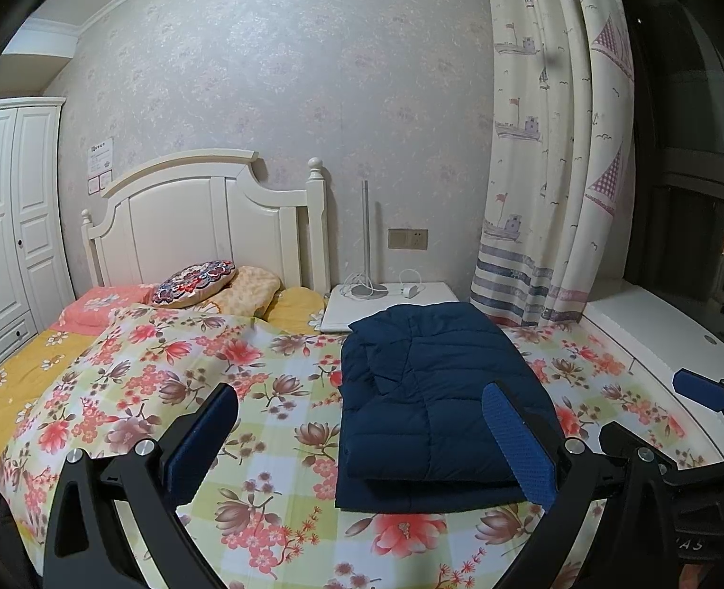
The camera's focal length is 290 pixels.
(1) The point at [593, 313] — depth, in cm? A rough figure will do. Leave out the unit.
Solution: 56
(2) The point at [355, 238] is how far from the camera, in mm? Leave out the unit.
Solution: 1269
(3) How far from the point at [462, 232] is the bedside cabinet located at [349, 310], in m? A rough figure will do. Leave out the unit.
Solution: 0.63
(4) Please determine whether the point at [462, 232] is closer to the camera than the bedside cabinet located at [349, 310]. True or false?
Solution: false
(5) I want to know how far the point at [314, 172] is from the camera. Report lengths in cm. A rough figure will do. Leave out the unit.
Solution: 111
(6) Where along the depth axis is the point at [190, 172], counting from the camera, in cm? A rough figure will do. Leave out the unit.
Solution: 110
